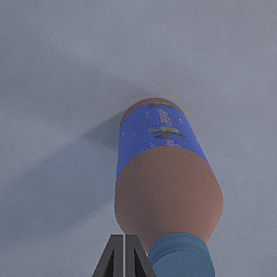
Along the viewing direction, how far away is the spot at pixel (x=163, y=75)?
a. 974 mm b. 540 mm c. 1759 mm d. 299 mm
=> d. 299 mm
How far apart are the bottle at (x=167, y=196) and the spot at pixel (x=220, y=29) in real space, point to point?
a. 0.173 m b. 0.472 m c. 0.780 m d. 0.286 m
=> a. 0.173 m
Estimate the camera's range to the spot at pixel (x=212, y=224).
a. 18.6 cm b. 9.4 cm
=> a. 18.6 cm
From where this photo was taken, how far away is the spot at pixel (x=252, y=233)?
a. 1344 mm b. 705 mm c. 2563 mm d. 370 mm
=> d. 370 mm
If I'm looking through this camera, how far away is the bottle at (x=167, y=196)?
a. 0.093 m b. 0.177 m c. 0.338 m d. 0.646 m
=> b. 0.177 m
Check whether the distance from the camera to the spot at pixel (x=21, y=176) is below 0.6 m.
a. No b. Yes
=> b. Yes
